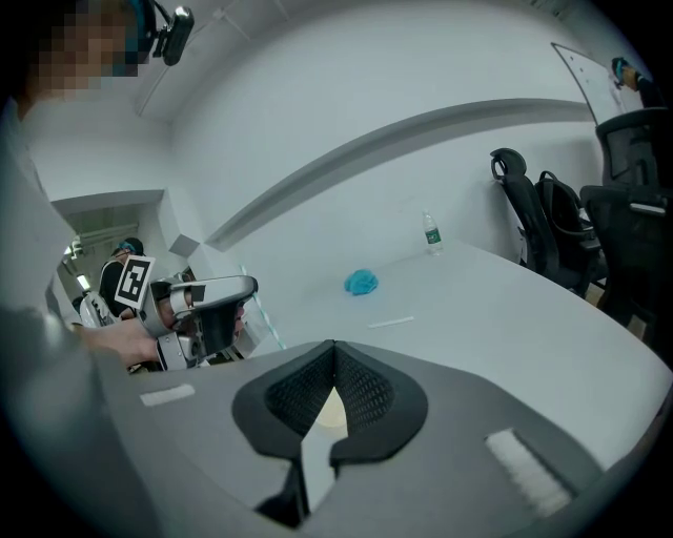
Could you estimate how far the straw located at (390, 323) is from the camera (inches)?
16.7 in.
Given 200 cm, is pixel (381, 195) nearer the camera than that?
Yes.
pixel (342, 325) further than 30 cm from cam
Yes.
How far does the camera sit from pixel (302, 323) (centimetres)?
66.1 cm.
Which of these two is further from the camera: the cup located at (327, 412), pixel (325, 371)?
The cup located at (327, 412).
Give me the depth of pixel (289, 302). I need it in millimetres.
1328 mm.
